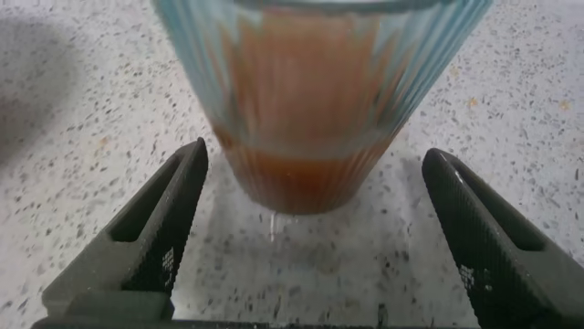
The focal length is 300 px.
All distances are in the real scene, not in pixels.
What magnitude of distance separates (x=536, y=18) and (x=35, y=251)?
0.342 meters

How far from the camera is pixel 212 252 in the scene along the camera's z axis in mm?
131

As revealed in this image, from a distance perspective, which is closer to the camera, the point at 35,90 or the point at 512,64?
the point at 35,90

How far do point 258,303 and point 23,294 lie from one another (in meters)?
0.097

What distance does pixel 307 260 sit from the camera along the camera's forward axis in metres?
0.130

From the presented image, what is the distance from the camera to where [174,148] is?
0.156m

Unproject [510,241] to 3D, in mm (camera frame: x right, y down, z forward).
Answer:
(59, 20, 78)

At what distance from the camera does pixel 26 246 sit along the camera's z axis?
0.425 ft

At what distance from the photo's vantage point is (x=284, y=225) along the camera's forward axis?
0.137m

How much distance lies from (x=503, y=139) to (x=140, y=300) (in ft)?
0.615

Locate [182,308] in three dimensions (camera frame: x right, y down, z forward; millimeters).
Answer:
(-43, 57, 119)

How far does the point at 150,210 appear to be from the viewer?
0.291 feet

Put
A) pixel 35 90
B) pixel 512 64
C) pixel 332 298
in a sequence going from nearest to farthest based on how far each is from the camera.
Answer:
pixel 332 298, pixel 35 90, pixel 512 64

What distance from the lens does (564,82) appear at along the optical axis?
0.187 m

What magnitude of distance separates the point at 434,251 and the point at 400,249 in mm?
16

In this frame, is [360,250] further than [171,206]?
Yes

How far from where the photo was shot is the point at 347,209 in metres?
0.142

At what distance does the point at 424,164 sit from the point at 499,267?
5.5 cm

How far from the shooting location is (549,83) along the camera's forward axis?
0.186m

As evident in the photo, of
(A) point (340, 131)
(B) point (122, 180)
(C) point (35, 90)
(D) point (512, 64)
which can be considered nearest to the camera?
(A) point (340, 131)

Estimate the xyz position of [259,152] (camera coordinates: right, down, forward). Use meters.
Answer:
(-0.009, -0.005, 0.086)

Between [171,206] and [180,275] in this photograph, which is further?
[180,275]

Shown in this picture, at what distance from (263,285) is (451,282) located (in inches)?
3.18
